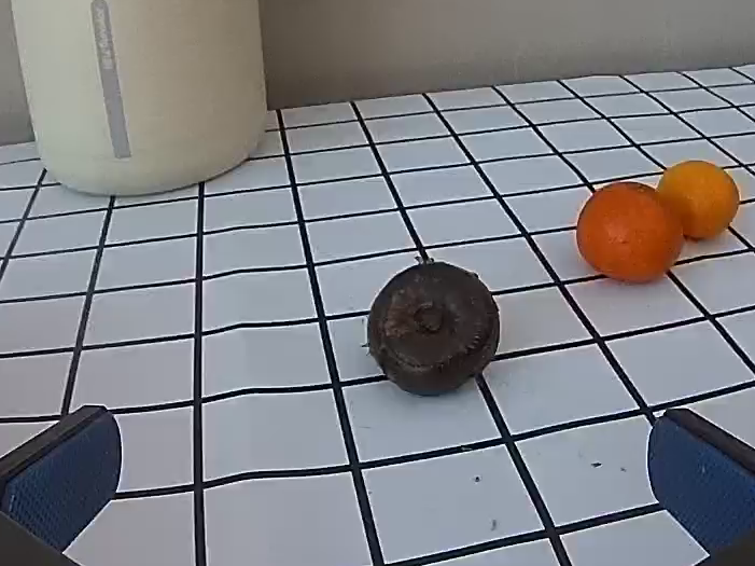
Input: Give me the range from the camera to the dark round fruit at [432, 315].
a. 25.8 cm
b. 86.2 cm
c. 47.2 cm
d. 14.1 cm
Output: a
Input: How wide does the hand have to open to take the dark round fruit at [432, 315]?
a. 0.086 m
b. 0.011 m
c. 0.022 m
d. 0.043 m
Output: d
